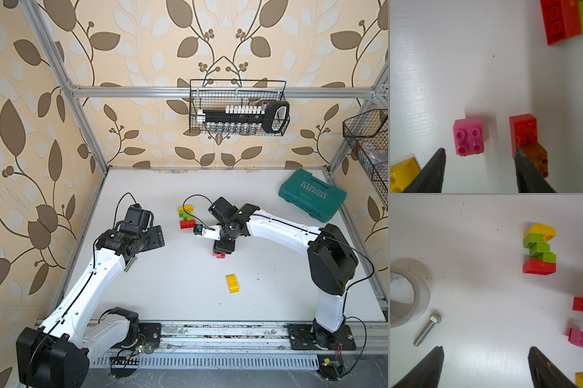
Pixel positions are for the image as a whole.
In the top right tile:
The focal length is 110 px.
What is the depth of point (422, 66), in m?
0.135
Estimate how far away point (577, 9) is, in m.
0.120
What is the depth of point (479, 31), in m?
0.137
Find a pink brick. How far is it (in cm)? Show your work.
Location: (468, 135)
Endpoints: (454, 138), (483, 134)
Size in the image = sqrt((483 - 454)^2 + (138 - 134)^2) = 29 px
Real size: about 3.1 cm
Distance = focal length * real size / size in the image = 110 * 3.1 / 29 = 11.8 cm
